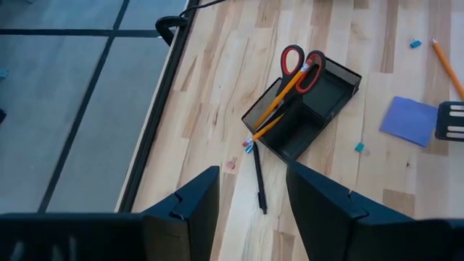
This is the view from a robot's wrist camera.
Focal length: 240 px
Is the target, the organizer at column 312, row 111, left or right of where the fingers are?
right
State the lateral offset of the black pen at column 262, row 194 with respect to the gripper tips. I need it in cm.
4.4 cm to the right
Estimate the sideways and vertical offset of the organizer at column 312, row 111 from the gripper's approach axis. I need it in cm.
13.8 cm to the right, 5.9 cm down
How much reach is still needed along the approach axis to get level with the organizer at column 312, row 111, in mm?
approximately 336 mm
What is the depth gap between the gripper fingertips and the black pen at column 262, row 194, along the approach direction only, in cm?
approximately 29.1 cm
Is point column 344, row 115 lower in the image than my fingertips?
no
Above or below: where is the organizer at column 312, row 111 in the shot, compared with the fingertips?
above
